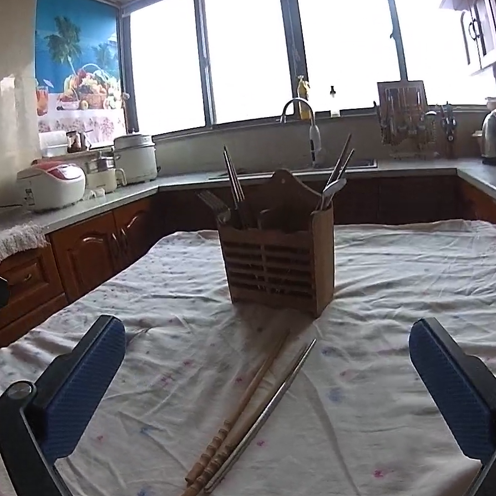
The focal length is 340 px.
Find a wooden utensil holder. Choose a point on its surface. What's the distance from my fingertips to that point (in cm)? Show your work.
Where the fingertips would meet: at (268, 313), depth ≈ 12.9 cm
Wooden utensil holder: at (272, 267), depth ≈ 45.1 cm
Forward = object depth - fingertip depth = 45.1 - 12.9 = 32.2 cm
Right of the fingertips ≈ 0.8 cm
Down from the fingertips ≈ 2.8 cm
Total distance = √(forward² + right² + down²) = √(32.2² + 0.8² + 2.8²) = 32.3 cm
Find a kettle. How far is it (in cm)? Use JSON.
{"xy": [494, 137], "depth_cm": 120.8}
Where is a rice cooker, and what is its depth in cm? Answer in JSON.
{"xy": [46, 185], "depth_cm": 128.8}
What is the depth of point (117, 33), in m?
2.26
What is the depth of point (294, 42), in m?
2.02
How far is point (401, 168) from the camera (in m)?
1.34
